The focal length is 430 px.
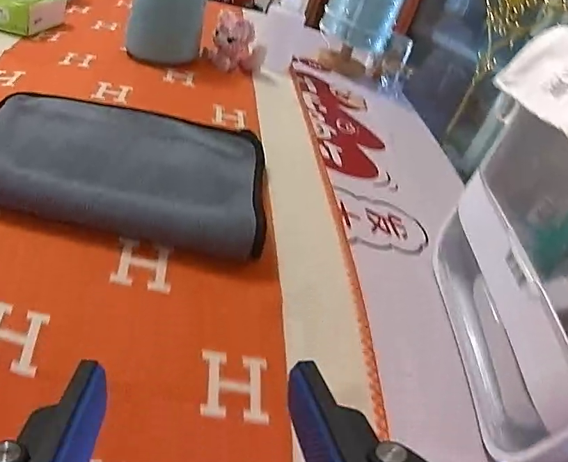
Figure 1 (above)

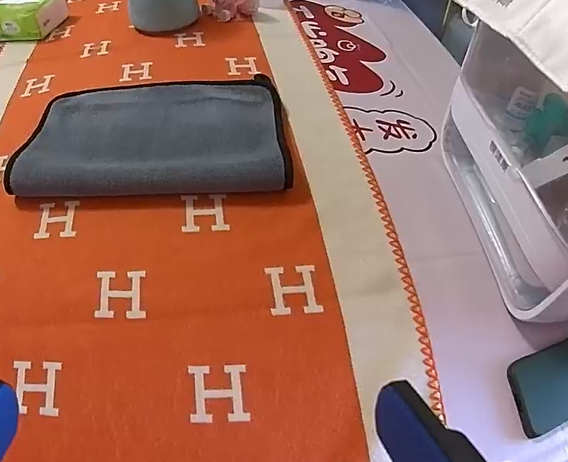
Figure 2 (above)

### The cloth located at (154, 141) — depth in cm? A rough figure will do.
44

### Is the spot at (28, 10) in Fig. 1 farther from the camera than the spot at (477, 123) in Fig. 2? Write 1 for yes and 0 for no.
1

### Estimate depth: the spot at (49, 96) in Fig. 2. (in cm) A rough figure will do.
51

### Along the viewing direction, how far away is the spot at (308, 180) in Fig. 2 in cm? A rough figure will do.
45

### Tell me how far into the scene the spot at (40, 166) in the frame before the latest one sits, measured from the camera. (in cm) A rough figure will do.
32

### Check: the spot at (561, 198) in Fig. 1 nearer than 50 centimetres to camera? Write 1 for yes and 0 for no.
1

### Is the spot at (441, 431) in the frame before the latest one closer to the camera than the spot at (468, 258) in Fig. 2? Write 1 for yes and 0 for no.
1

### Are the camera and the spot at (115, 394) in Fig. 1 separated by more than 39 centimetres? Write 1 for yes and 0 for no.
0

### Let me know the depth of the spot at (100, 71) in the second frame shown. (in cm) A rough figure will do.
55

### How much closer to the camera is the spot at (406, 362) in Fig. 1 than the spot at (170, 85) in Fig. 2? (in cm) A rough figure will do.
18

